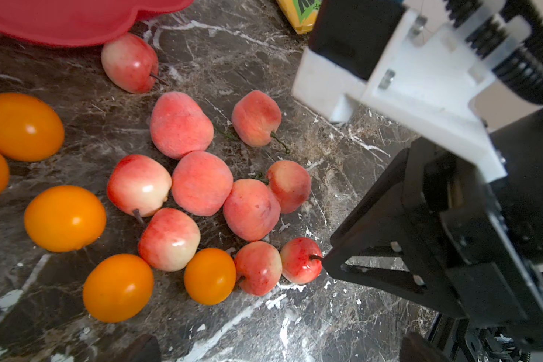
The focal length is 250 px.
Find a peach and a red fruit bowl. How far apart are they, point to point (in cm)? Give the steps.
Peach: pixel (201, 188), depth ≈ 15.9 cm
Red fruit bowl: pixel (56, 16), depth ≈ 17.6 cm
Offset across the image ≈ 15.9 cm
Depth offset = 17.6 − 15.9 = 1.7 cm
Total distance = √(offset across the image² + depth offset²) = √(15.9² + 1.7²) = 16.0 cm
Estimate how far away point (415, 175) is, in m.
0.117
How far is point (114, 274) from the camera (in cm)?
12.6
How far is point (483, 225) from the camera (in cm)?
7.8
